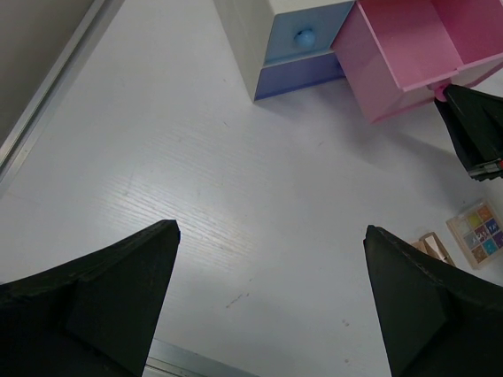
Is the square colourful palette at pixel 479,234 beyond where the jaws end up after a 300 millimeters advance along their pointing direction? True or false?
False
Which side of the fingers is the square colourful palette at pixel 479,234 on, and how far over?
257 millimeters right, roughly.
